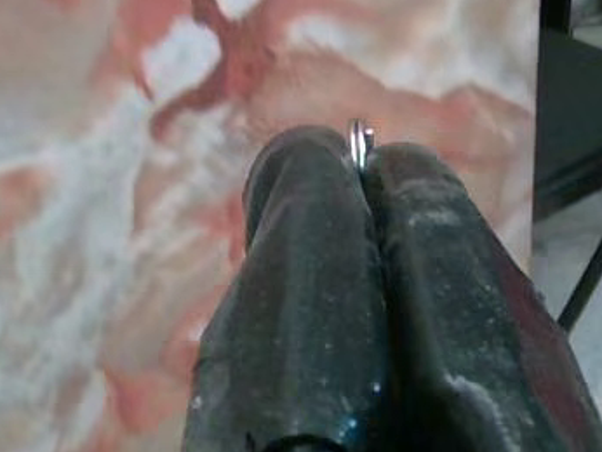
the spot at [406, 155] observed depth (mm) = 91
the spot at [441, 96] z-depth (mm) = 313
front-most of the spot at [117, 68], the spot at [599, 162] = spot at [117, 68]
